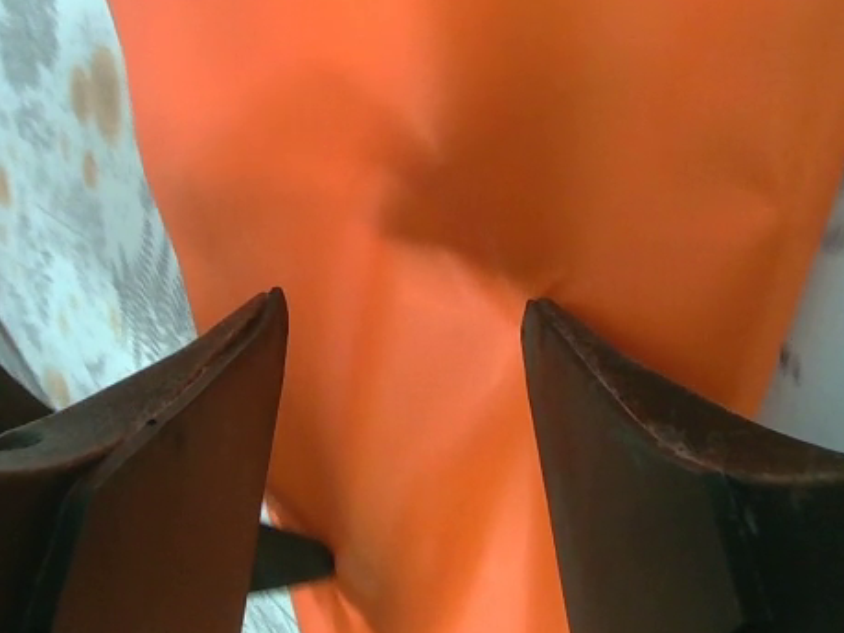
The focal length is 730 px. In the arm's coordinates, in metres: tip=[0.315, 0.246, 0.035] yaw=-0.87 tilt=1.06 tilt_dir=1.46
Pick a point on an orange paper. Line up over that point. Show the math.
Orange paper: at (475, 46)
Where the gripper would land: (455, 300)
Error right in the image ≈ 0.008 m
Error up in the image ≈ 0.053 m
Image right, in the arm's axes = (cos(yaw), sin(yaw)) = (cos(-0.87), sin(-0.87)) = (0.645, -0.764)
Image up, in the arm's axes = (-sin(yaw), cos(yaw)) = (0.764, 0.645)
Move = error right × image right + error up × image up = 0.008 × (0.645, -0.764) + 0.053 × (0.764, 0.645) = (0.046, 0.028) m
Goal = tip + move = (0.315, 0.246) + (0.046, 0.028) = (0.361, 0.274) m
Length of the move = √(0.046² + 0.028²) = 0.054 m
Lined up before the move (within 0.02 m)? 0.054 ≥ 0.02, so no
